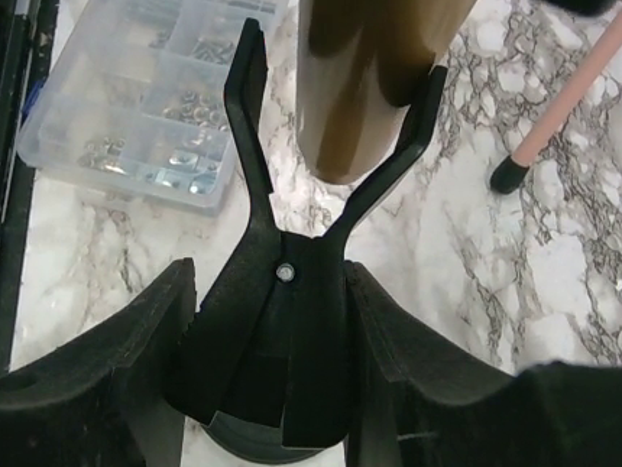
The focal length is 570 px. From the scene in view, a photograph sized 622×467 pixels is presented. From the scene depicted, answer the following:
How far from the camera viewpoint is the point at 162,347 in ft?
0.355

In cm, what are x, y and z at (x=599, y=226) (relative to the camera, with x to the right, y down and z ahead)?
(20.4, -0.5, 40.4)

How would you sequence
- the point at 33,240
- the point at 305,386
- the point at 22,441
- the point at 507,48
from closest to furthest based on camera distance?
the point at 22,441, the point at 305,386, the point at 33,240, the point at 507,48

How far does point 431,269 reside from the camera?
38.4 centimetres

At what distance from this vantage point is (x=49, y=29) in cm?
43.4

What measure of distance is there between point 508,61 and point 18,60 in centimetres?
38.3

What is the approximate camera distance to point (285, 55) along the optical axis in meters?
0.438

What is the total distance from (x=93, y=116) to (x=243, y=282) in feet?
1.076

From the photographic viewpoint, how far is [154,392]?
0.103 meters

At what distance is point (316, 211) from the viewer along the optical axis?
1.291ft

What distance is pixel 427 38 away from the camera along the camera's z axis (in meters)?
0.098

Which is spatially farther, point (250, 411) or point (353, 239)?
point (353, 239)

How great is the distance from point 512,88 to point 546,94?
2.7 centimetres

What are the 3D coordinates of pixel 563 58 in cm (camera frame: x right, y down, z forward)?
(20.5, -14.2, 45.5)

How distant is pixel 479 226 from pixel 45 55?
0.351 metres

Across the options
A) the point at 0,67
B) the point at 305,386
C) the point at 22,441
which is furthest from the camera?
the point at 0,67

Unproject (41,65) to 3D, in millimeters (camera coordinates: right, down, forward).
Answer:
(-208, -129, 422)

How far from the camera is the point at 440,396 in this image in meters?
0.064

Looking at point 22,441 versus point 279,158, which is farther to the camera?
point 279,158

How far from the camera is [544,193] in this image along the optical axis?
41.0cm

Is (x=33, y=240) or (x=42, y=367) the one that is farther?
(x=33, y=240)

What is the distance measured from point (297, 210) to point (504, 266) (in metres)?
0.145

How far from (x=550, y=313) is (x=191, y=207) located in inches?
9.69
